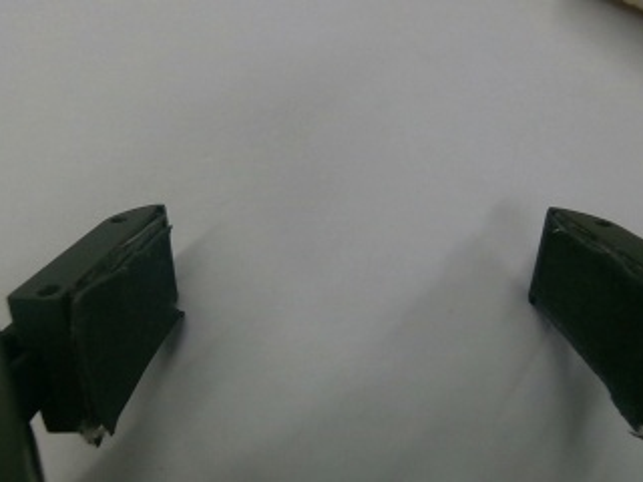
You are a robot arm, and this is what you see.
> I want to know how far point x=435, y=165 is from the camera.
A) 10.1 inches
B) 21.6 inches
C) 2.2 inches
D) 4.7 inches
D)
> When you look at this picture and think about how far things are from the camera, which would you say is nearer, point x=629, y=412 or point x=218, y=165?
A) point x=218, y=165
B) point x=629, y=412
B)
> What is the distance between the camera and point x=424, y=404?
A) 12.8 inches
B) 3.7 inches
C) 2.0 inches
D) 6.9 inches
B)
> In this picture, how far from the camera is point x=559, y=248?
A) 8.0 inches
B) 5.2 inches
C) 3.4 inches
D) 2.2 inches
C)
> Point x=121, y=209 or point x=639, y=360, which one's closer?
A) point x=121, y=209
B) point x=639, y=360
B)
